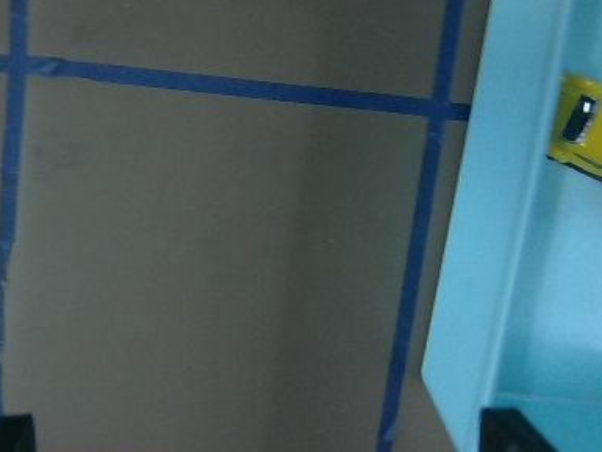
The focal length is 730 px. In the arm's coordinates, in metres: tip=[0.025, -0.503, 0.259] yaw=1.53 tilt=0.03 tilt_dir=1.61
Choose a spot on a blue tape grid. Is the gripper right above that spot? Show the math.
Blue tape grid: pixel (16, 63)
Going straight down, the gripper lands at: (209, 215)
Gap right in the image ≈ -0.106 m
Gap up in the image ≈ 0.089 m
Image right, in the arm's axes = (cos(yaw), sin(yaw)) = (cos(1.53), sin(1.53)) = (0.041, 0.999)
Image up, in the arm's axes = (-sin(yaw), cos(yaw)) = (-0.999, 0.041)
Move = gap right × image right + gap up × image up = -0.106 × (0.041, 0.999) + 0.089 × (-0.999, 0.041) = (-0.093, -0.102) m
Goal = tip + move = (0.025, -0.503) + (-0.093, -0.102) = (-0.068, -0.605) m
Distance to move = √((-0.093)² + (-0.102)²) = 0.138 m
Lined up (within 0.02 m)? 0.138 ≥ 0.02, so no
